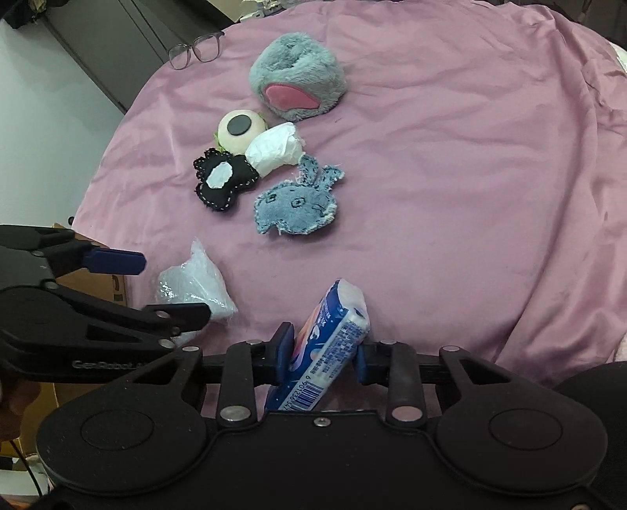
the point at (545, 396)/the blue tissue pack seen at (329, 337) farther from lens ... The blue tissue pack seen at (329, 337).
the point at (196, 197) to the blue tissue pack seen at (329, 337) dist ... 9 inches.
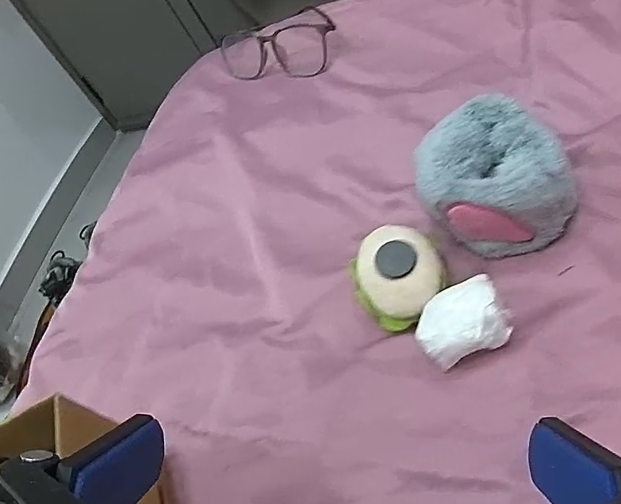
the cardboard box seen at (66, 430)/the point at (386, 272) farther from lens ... The point at (386, 272).
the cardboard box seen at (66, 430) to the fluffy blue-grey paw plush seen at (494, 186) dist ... 10 inches.
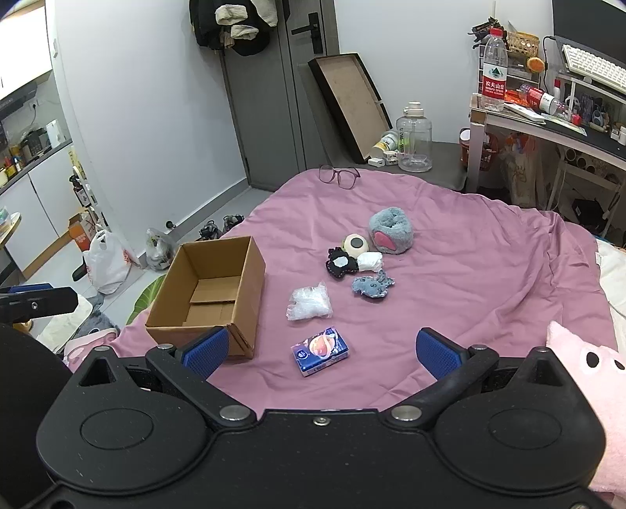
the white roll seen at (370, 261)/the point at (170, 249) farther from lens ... The point at (170, 249).
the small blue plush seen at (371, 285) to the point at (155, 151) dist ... 54 inches.
